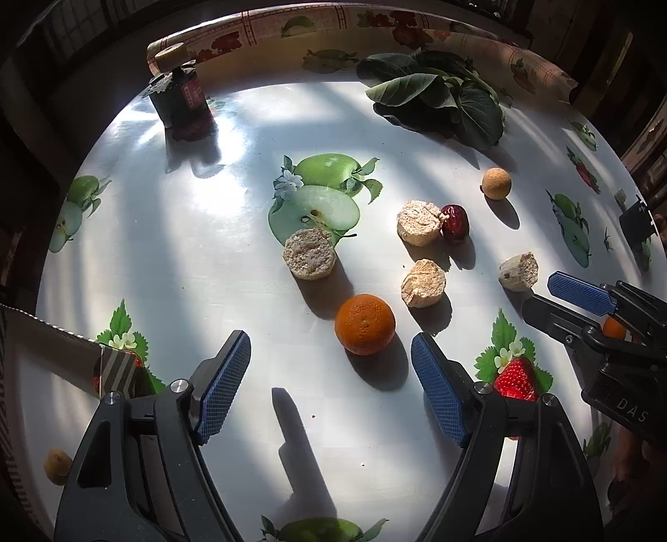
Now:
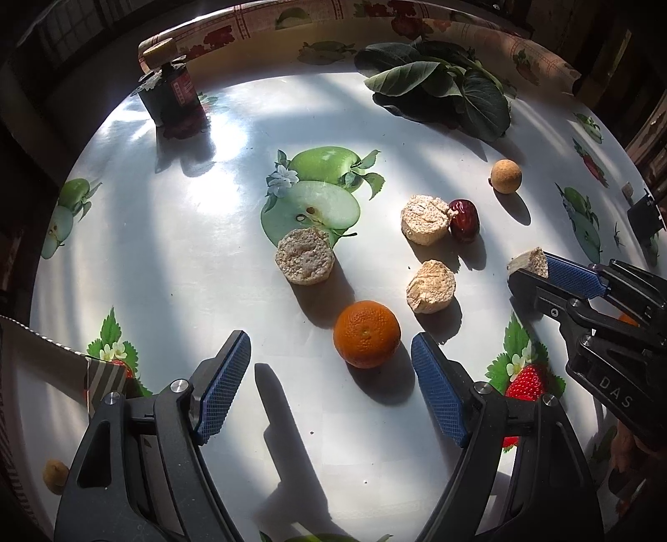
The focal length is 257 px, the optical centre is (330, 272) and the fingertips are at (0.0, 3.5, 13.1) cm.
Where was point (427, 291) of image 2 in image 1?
[419, 287]
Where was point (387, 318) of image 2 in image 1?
[383, 309]
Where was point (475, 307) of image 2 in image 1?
[464, 303]
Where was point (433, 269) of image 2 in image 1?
[425, 268]
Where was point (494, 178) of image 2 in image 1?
[485, 185]
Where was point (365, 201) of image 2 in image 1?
[365, 206]
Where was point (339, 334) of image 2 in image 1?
[340, 323]
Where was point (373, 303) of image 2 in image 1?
[371, 296]
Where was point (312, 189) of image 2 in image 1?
[315, 193]
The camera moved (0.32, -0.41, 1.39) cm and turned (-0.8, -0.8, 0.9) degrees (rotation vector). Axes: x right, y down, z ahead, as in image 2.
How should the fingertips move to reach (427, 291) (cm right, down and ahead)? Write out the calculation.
Same point in image 1: (419, 287)
Lens distortion: small
Without the rotation = (419, 287) rotated by (0.8, 0.8, -0.9) degrees = (423, 282)
Disparity in y = 282 - 291 = -9 px, too small to triangulate
Depth ≈ 12.1 cm
Right of the camera ≈ 4.8 cm
Down from the camera ≈ 0.9 cm
Offset = (right, down, depth) - fingertips = (4.8, 0.9, 12.1) - (0.0, 3.5, 13.1) = (4.8, -2.6, -1.0) cm
Would the fingertips close on that exact spot? no
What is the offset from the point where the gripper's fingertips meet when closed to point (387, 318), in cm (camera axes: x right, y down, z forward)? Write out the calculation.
Same point in image 1: (383, 309)
Lens distortion: small
Without the rotation = (383, 309) rotated by (0.8, 0.8, -0.9) degrees = (387, 305)
Disparity in y = 305 - 318 = -13 px
Pixels from centre = 305 - 272 = 33 px
Depth = (focal length × move down - pixels from centre × move ahead) / disparity = (257 × (-0.41) - 33 × 1.39) / (-13) = (-105.37 - 45.87) / (-13) = -151.24 / (-13) = 11.6 cm
Right of the camera = (x - centre x) × depth / focal length = (387 - 330) × 11.6 / 257 = 2.6 cm
Down from the camera = (y - centre y) × depth / focal length = (318 - 272) × 11.6 / 257 = 2.1 cm
Offset = (right, down, depth) - fingertips = (2.6, 2.1, 11.6) - (0.0, 3.5, 13.1) = (2.6, -1.4, -1.5) cm
Would the fingertips close on that exact spot? maybe
